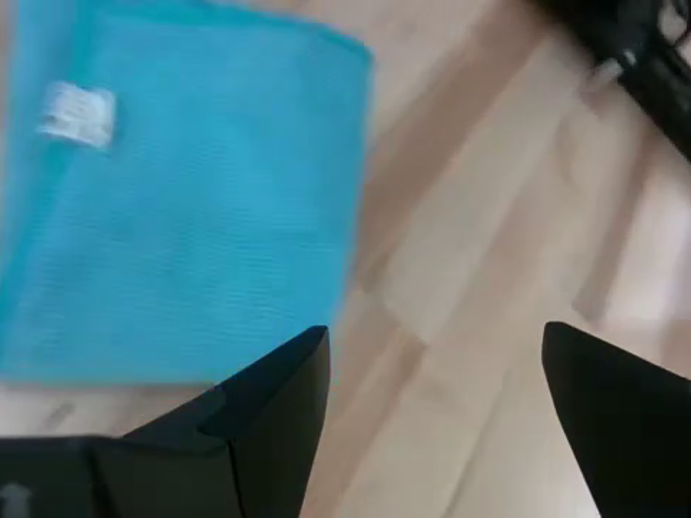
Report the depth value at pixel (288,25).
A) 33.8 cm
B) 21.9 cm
B

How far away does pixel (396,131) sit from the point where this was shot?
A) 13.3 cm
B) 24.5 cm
B

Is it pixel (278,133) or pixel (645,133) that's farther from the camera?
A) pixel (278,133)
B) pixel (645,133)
B

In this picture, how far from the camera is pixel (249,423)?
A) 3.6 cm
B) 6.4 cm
B

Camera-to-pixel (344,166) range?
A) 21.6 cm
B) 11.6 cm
A

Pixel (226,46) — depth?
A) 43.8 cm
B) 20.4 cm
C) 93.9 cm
B

